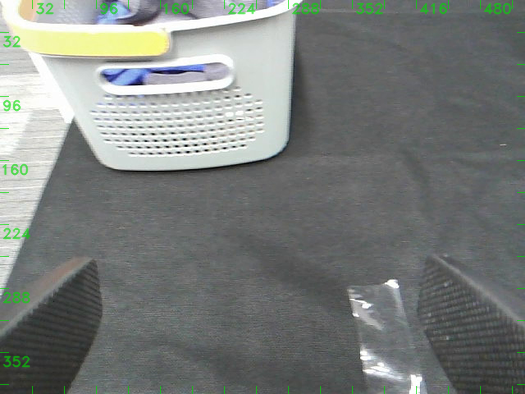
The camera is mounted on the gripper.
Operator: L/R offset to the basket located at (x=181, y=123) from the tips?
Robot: Left: 7.6 cm.
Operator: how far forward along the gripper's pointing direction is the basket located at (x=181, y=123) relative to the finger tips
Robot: 30.6 cm.
